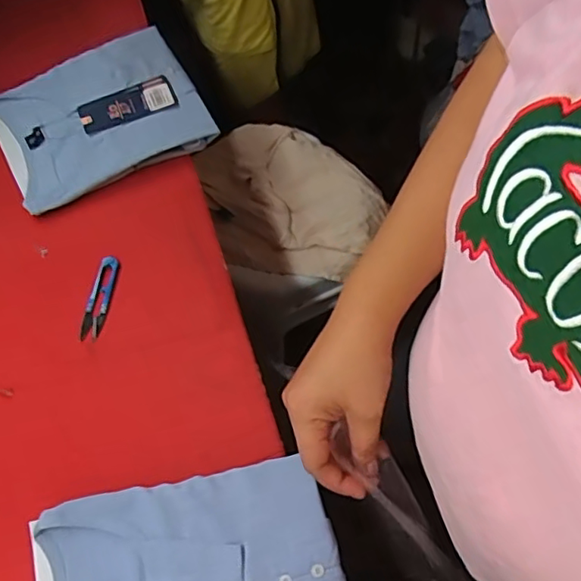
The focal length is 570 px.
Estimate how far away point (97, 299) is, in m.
0.632
